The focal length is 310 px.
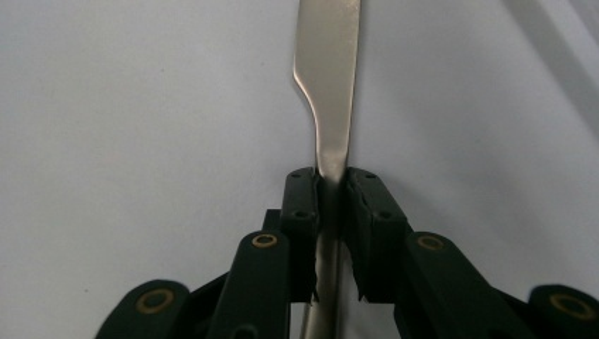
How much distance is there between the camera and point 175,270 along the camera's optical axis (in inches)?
4.43

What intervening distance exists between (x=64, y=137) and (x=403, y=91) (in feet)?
0.40

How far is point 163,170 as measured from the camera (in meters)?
0.11

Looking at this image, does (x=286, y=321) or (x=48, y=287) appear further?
(x=48, y=287)

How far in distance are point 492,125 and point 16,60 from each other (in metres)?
0.17

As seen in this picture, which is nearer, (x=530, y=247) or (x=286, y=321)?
(x=286, y=321)

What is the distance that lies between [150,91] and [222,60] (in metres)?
0.03

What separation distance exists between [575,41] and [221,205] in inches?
5.01

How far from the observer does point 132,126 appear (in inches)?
4.29

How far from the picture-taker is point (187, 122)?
107 mm

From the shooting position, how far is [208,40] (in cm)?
10.4

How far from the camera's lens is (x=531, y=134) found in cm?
10.0

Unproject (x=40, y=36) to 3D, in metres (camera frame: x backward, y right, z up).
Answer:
(-0.108, -0.092, 0.047)

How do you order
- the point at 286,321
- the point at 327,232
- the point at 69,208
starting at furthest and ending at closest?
the point at 69,208 > the point at 327,232 > the point at 286,321

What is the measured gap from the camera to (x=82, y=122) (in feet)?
0.36

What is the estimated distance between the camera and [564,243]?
10.2 centimetres

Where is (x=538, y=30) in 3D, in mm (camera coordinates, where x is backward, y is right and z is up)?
(-97, 76, 44)
